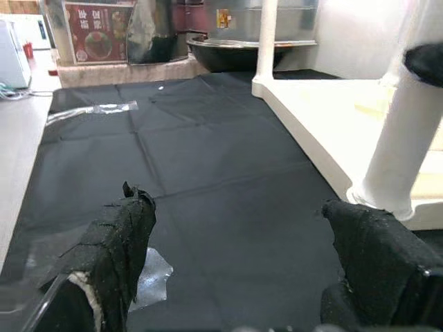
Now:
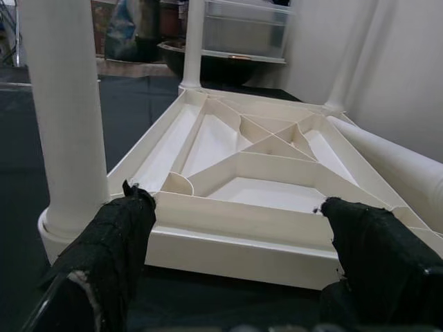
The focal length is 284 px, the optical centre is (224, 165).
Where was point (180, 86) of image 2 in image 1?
[255, 81]
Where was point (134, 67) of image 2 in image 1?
[157, 68]
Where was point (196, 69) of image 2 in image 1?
[268, 63]
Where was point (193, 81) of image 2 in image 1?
[268, 74]
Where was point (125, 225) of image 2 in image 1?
on the gripper
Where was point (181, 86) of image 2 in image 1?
[256, 81]
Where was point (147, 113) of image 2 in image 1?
[248, 113]
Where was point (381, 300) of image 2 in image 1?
on the gripper
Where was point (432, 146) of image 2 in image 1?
out of view
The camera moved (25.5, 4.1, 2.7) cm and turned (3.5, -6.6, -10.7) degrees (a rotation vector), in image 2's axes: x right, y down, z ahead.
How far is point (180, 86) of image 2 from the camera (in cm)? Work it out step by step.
In image 1: (255, 81)
Lens distortion: small
Without the rotation = (255, 81) rotated by (-3.5, 6.6, 10.7) degrees = (301, 108)
Shift in x = 301 - 180 = 121 px
Pixels from centre = 301 - 224 = 77 px
Depth = (focal length · move right - pixels from centre · move ahead) / shift = (284 · 25.5 - 77 · 2.7) / 121 = (7242 - 207.9) / 121 = 7034.1 / 121 = 58.1 cm
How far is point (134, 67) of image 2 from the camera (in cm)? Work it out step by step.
In image 1: (157, 68)
Lens distortion: small
Without the rotation = (157, 68) rotated by (-3.5, 6.6, 10.7) degrees = (208, 81)
Shift in x = 208 - 134 = 74 px
Pixels from centre = 208 - 224 = -16 px
Depth = (focal length · move right - pixels from centre · move ahead) / shift = (284 · 25.5 - (-16) · 2.7) / 74 = (7242 - (-43.2)) / 74 = 7285.2 / 74 = 98.4 cm
